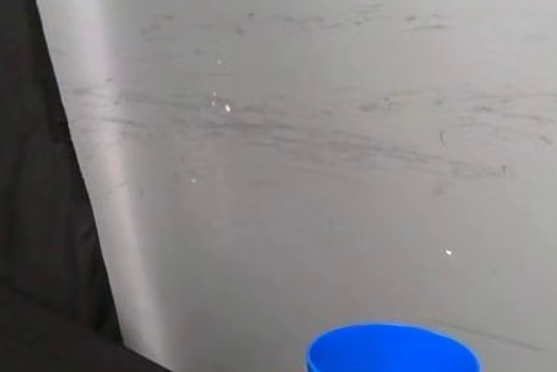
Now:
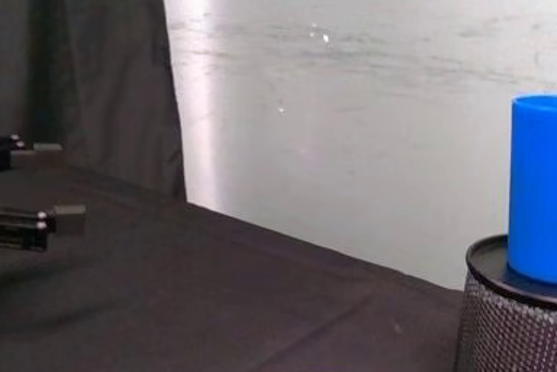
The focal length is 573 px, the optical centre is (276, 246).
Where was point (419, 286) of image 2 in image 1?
out of view
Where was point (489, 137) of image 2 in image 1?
[403, 218]
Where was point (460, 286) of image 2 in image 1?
hidden
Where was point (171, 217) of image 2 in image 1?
[46, 349]
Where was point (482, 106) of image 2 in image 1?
[392, 185]
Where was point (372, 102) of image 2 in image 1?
[281, 176]
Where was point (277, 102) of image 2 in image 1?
[189, 173]
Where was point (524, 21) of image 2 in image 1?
[424, 95]
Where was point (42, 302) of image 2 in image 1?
out of view
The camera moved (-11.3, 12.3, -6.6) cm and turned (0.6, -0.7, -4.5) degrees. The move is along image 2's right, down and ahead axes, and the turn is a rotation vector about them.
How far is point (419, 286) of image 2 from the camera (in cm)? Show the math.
Same point in image 1: out of view, so can't triangulate
Depth by eye ≈ 47.1 cm
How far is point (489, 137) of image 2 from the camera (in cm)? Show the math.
Same point in image 1: (403, 218)
Lens distortion: small
Corrected for the turn = (403, 218) rotated by (-0.6, 0.7, 4.5) degrees = (412, 234)
Disparity in y = 234 − 137 = 97 px
Pixels from centre = 234 − 246 = -12 px
Depth = (focal length × move down − pixels from centre × move ahead) / disparity = (573 × 12.3 − (-12) × (-6.6)) / 97 = (7047.9 − 79.2) / 97 = 6968.7 / 97 = 71.8 cm
